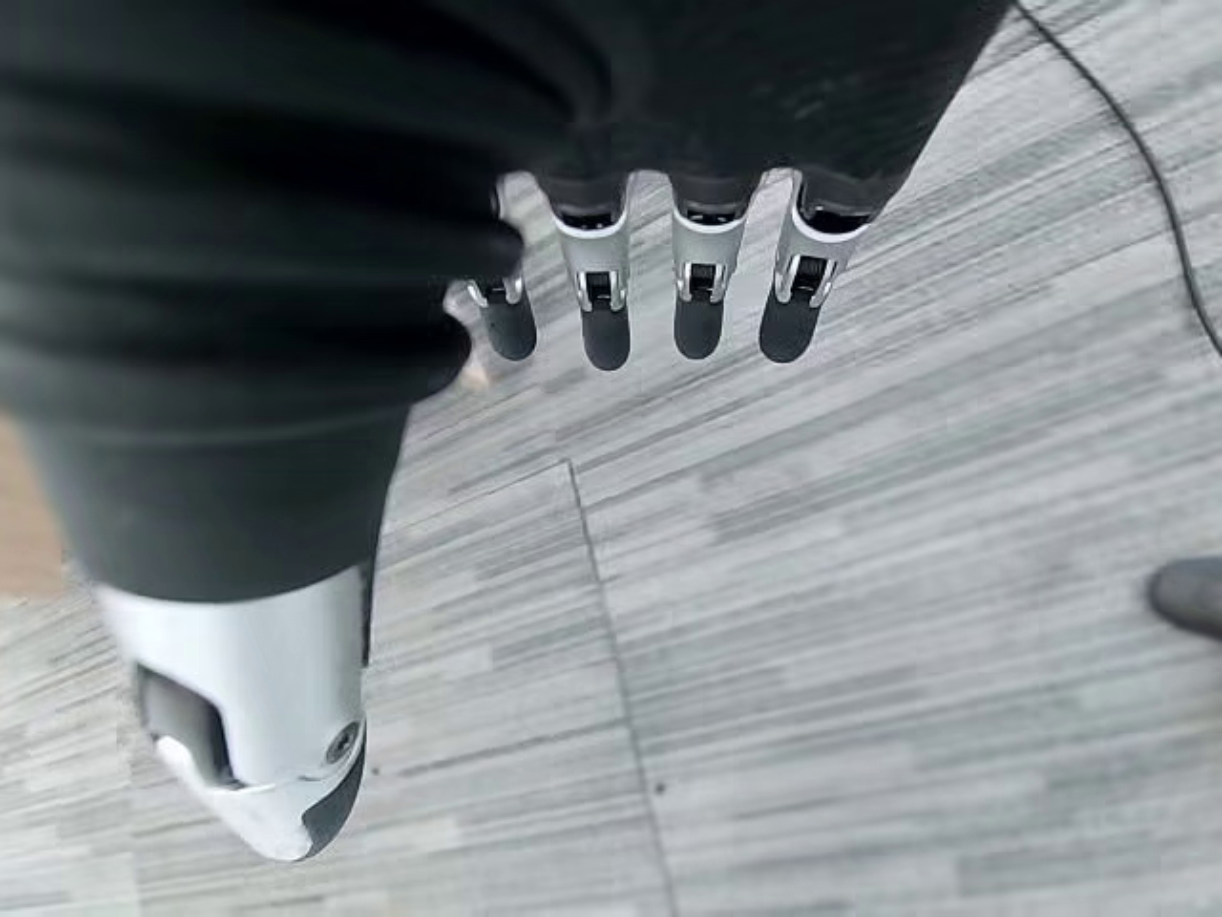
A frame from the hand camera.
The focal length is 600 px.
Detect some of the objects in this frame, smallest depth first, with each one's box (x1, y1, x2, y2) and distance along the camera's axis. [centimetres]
dark grey shoe: [1148, 556, 1222, 640], 49.6 cm
black cable: [1012, 0, 1222, 357], 52.1 cm

